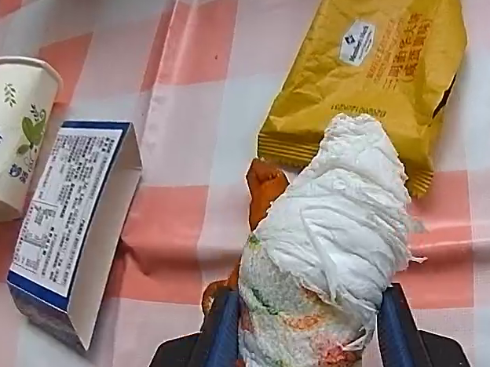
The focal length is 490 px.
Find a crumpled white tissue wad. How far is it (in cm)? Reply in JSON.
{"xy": [323, 264], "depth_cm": 11.1}
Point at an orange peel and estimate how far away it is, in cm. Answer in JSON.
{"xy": [265, 183], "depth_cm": 19.0}
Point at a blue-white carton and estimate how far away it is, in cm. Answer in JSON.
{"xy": [75, 218], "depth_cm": 20.3}
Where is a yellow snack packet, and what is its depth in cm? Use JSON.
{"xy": [374, 52], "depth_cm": 21.1}
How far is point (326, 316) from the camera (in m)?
0.111
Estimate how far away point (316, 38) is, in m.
0.213
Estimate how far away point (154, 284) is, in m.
0.207
